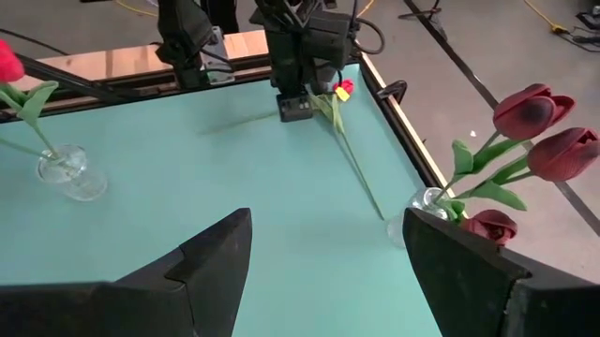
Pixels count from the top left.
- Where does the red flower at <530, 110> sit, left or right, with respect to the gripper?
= right
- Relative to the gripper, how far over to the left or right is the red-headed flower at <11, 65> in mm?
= left: 251
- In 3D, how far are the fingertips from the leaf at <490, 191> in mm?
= 233
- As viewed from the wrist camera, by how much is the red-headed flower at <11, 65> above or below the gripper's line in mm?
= up: 48
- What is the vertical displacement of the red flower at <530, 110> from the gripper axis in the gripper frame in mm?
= up: 20
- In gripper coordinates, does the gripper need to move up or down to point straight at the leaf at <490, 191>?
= down
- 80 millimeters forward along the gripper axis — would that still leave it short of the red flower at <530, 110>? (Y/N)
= Y
